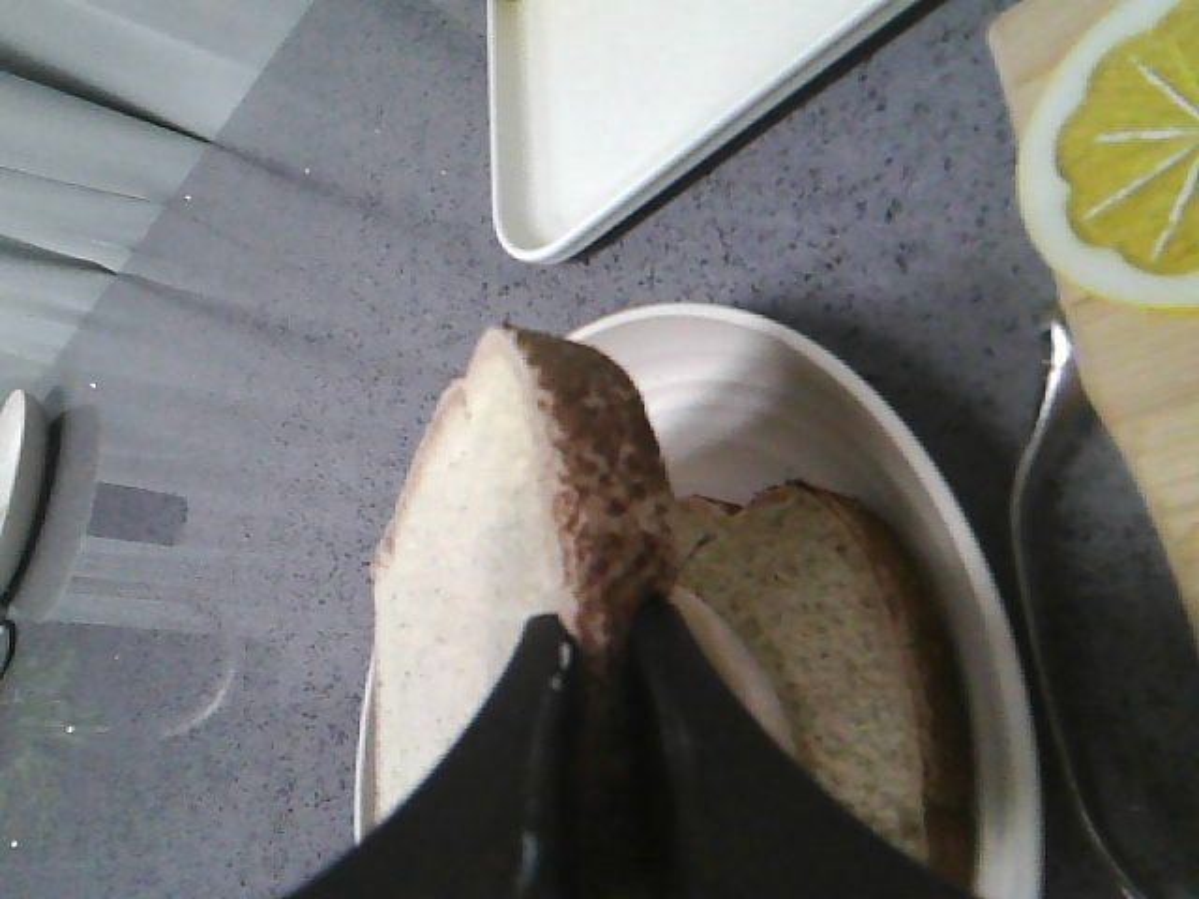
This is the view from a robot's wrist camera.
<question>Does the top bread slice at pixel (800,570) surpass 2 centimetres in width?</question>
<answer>Yes.</answer>
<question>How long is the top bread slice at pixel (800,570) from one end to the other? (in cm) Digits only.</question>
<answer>6.9</answer>
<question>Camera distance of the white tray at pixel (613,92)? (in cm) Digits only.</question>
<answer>29.8</answer>
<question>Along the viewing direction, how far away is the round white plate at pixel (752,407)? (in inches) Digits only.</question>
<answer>8.2</answer>
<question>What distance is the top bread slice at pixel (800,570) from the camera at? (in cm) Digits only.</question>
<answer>17.3</answer>
